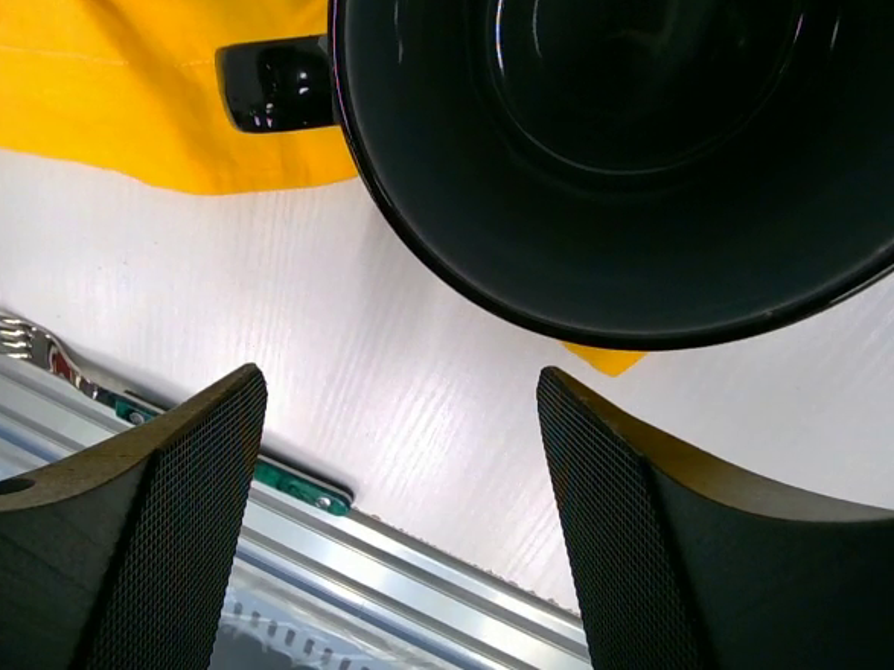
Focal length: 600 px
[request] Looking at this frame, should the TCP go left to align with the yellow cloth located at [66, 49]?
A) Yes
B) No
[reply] A
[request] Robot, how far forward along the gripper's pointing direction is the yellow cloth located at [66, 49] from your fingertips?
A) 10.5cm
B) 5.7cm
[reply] A
